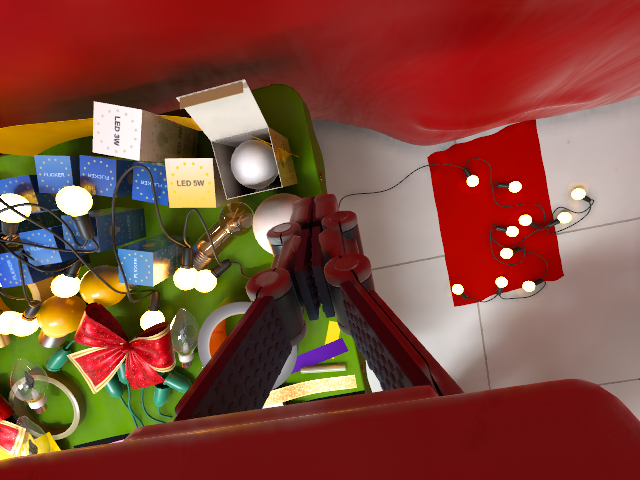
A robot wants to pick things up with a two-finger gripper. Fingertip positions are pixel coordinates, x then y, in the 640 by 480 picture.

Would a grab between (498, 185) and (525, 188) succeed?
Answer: No

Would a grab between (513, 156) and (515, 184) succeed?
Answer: No

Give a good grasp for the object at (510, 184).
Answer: [[506, 177], [508, 197]]

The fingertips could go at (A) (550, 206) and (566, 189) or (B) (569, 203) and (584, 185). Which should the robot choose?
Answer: B

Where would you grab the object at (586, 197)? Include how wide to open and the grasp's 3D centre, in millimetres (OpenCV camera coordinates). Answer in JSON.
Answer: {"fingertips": [[582, 178], [582, 210]], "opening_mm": 70, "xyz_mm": [573, -99, 718]}

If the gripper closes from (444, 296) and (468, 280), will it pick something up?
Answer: Yes

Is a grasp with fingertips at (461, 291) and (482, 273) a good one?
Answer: No

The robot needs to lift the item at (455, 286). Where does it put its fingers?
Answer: [[447, 301], [470, 281]]

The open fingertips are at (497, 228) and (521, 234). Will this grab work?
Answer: No

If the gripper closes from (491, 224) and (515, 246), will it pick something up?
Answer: No

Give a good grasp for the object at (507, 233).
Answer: [[501, 238], [511, 219]]

